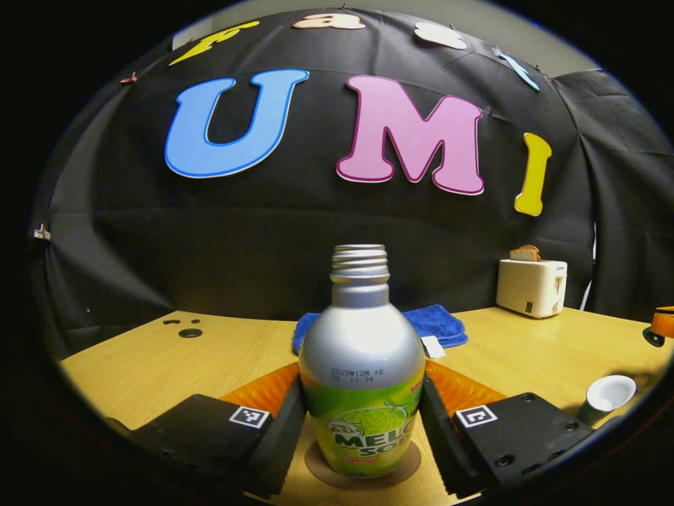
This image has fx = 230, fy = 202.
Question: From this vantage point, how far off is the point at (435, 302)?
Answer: 51.0 cm

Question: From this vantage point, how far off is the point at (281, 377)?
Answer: 10.3 cm

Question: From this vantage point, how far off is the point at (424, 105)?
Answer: 40.4 cm

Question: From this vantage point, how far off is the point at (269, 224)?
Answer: 43.1 cm

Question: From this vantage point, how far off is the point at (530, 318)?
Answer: 38.8 cm

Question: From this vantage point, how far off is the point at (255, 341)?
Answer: 36.5 cm

